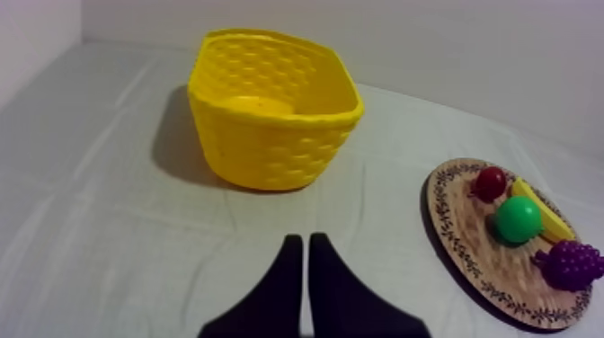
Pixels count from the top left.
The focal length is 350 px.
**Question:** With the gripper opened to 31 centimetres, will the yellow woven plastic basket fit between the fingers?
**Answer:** yes

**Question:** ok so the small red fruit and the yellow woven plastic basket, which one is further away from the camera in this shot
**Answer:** The yellow woven plastic basket, I'd say.

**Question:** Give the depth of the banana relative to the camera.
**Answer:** 44.0 centimetres from the camera.

